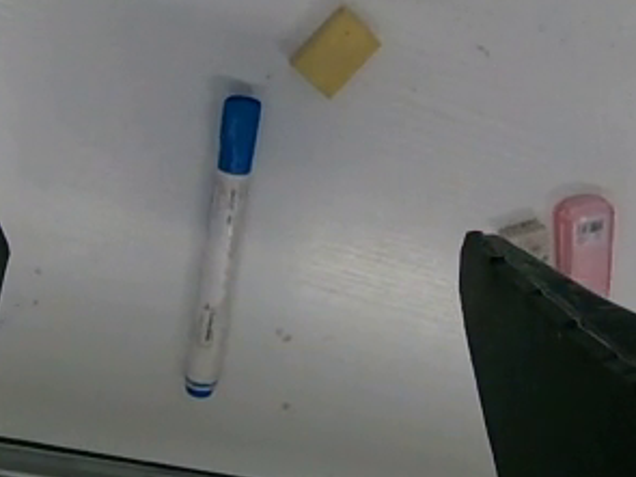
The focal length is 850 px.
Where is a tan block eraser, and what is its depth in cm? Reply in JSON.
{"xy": [337, 48], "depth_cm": 34.7}
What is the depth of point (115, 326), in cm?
38.6
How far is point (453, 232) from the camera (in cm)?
39.5
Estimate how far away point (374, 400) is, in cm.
42.1
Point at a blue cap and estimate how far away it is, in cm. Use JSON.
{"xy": [240, 134], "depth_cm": 35.2}
